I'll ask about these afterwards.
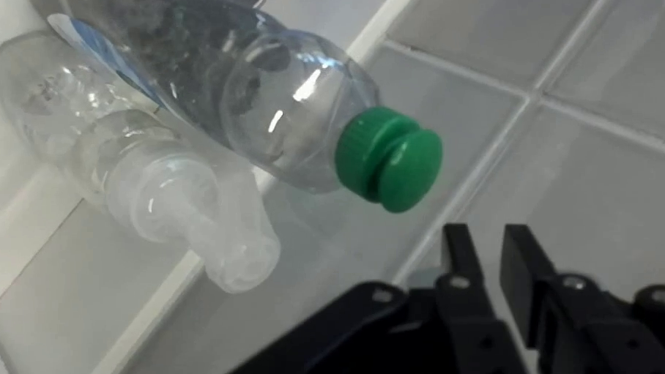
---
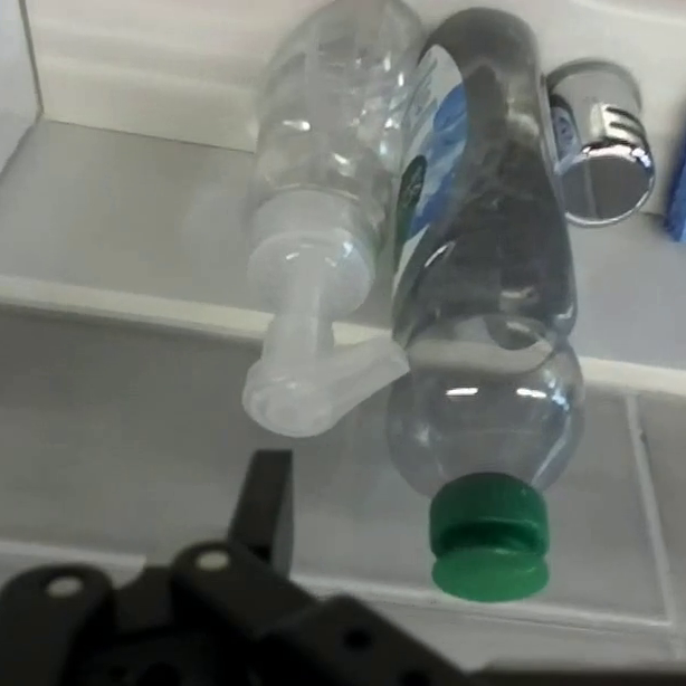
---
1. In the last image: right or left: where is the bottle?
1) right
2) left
1)
